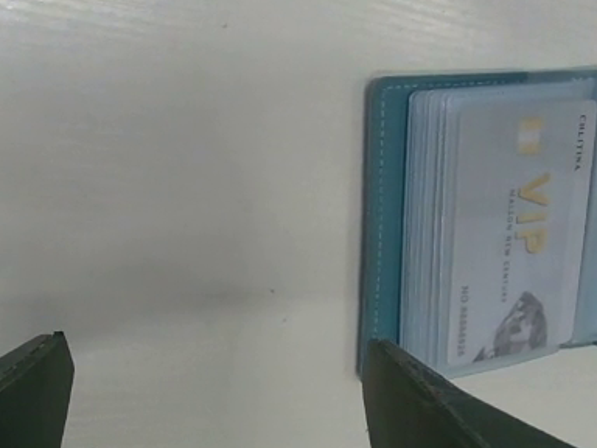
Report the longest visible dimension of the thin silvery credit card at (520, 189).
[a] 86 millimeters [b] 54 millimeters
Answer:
a
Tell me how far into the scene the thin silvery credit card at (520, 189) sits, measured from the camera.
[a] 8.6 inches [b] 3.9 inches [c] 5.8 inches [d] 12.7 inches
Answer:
a
